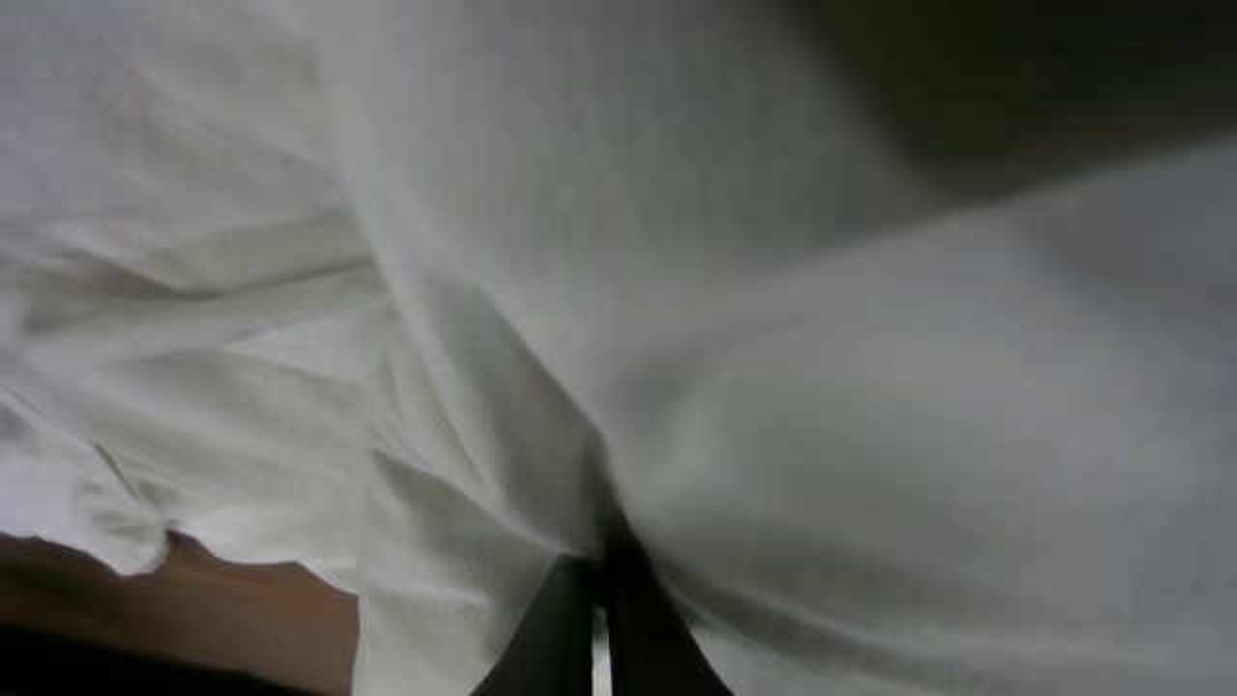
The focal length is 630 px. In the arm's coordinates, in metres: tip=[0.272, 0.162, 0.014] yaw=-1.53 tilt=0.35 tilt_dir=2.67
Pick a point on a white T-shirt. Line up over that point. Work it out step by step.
White T-shirt: pixel (810, 329)
Going straight down, the gripper lands at: (621, 524)
Error right in the picture ≈ 0.022 m
Error up in the picture ≈ 0.036 m
Picture right, in the arm's axes = (cos(yaw), sin(yaw)) = (cos(-1.53), sin(-1.53)) = (0.041, -0.999)
Picture up, in the arm's axes = (-sin(yaw), cos(yaw)) = (0.999, 0.041)
Move = error right × picture right + error up × picture up = 0.022 × (0.041, -0.999) + 0.036 × (0.999, 0.041) = (0.037, -0.021) m
Target = tip + move = (0.272, 0.162) + (0.037, -0.021) = (0.309, 0.141) m
Length of the move = √(0.037² + (-0.021)²) = 0.043 m
Lined up before moving (within 0.02 m)? 0.043 ≥ 0.02, so no
